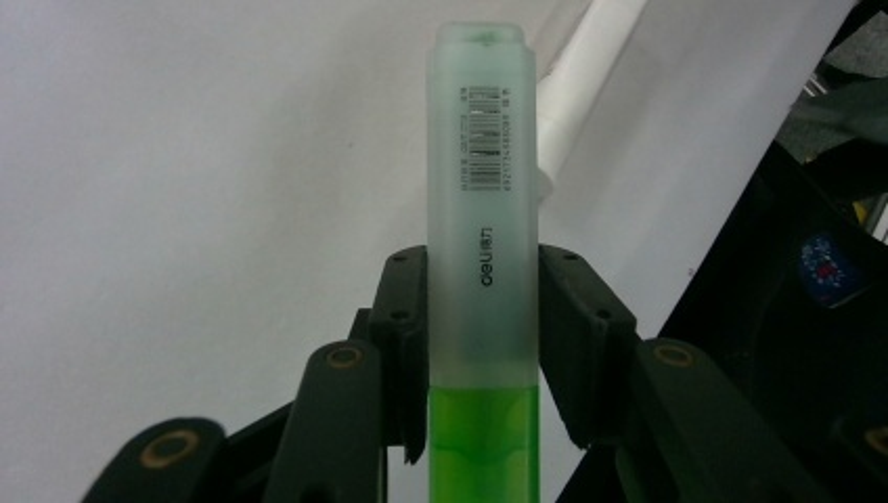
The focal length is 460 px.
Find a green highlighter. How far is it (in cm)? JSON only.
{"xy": [482, 84], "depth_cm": 8.6}
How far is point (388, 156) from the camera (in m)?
0.166
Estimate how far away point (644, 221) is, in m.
0.190
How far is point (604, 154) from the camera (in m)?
0.187
